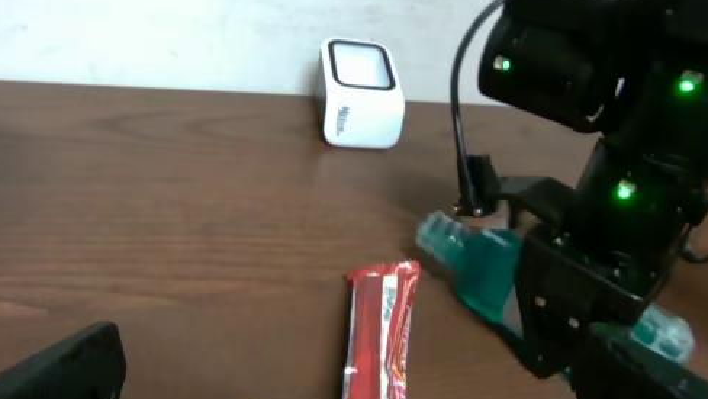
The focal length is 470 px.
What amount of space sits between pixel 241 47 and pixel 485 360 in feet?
1.458

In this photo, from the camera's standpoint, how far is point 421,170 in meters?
0.519

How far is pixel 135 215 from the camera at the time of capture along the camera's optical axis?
14.63 inches

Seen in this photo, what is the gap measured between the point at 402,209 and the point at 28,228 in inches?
12.03

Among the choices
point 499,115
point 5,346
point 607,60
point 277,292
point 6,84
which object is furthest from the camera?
point 499,115

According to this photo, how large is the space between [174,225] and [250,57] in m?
0.285

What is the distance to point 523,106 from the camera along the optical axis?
263 millimetres

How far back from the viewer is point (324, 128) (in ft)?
1.684

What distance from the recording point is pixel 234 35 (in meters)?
0.556

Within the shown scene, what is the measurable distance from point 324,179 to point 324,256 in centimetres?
11.2

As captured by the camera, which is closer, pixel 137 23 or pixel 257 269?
pixel 257 269

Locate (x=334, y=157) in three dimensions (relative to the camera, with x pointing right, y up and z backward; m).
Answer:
(-0.021, 0.046, -0.507)

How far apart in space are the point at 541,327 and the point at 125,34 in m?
0.512

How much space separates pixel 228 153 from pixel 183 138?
5.1cm

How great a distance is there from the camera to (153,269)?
330mm

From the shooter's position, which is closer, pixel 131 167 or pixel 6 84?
pixel 131 167

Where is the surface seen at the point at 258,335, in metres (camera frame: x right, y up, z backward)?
(-0.061, -0.087, -0.302)

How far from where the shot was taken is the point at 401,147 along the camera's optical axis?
0.556m

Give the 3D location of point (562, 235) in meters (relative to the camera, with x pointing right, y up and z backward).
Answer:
(0.120, -0.021, -0.273)

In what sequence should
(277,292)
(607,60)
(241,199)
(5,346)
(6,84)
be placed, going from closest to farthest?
(607,60), (5,346), (277,292), (241,199), (6,84)

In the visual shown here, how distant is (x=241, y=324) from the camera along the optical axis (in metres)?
0.306

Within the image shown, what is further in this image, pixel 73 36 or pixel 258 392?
pixel 73 36

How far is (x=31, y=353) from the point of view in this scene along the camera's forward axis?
0.261 meters
